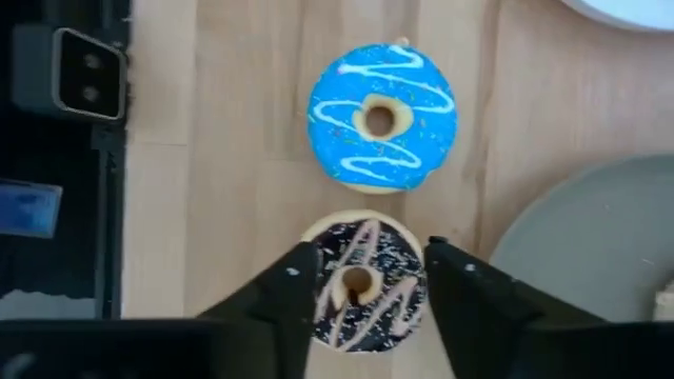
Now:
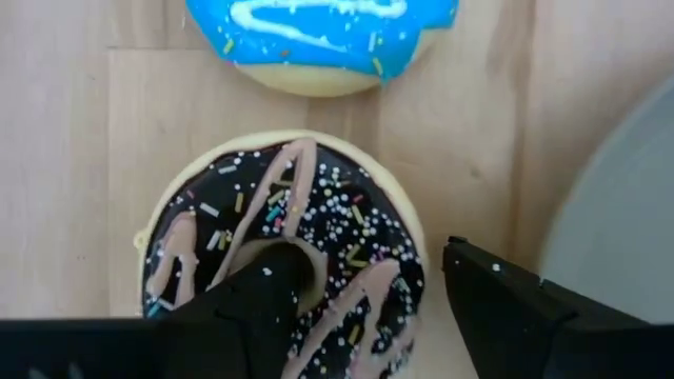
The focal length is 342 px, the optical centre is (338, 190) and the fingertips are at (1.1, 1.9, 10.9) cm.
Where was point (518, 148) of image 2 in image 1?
[478, 218]
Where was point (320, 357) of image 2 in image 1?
[378, 323]
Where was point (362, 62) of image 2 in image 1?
[400, 185]
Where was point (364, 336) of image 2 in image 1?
[399, 312]
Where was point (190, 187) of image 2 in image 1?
[318, 240]
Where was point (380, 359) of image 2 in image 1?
[407, 324]
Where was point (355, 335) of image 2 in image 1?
[395, 312]
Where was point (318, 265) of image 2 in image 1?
[377, 278]
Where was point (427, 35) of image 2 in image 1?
[430, 172]
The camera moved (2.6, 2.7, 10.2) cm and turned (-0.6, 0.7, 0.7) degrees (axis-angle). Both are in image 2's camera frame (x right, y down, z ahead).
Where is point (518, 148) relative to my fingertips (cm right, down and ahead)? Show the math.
In image 1: (478, 218)
Lens distortion: small
Corrected for the turn = (478, 218) rotated by (0.6, -0.7, -0.7) degrees = (473, 213)
Shift in y = 213 - 148 = 65 px
Pixels from centre = 213 - 190 = 23 px
Depth = (focal length · move down - pixels from centre · move ahead) / shift = (342 · 2.7 - 23 · 10.2) / 65 = (923.4 - 234.6) / 65 = 688.8 / 65 = 10.6 cm
Right of the camera = (x - centre x) · depth / focal length = (518 - 338) · 10.6 / 342 = 5.6 cm
Down from the camera = (y - centre y) · depth / focal length = (148 - 190) · 10.6 / 342 = -1.3 cm
From the fingertips = (right, down, depth) - fingertips = (5.6, -1.3, 10.6) - (1.1, 1.9, 10.9) = (4.5, -3.2, -0.3) cm
Between the fingers? no
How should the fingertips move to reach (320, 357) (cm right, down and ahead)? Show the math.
In image 1: (378, 323)
Lens distortion: small
Corrected for the turn = (378, 323) rotated by (0.6, -0.7, -0.7) degrees = (375, 318)
Shift in x = 375 - 320 = 55 px
Pixels from centre = 375 - 338 = 37 px
Depth = (focal length · move right - pixels from centre · move ahead) / shift = (342 · 2.6 - 37 · 10.2) / 55 = (889.2 - 377.4) / 55 = 511.8 / 55 = 9.3 cm
Right of the camera = (x - centre x) · depth / focal length = (320 - 338) · 9.3 / 342 = -0.5 cm
Down from the camera = (y - centre y) · depth / focal length = (357 - 190) · 9.3 / 342 = 4.5 cm
From the fingertips = (right, down, depth) - fingertips = (-0.5, 4.5, 9.3) - (1.1, 1.9, 10.9) = (-1.6, 2.6, -1.6) cm
Between the fingers? no
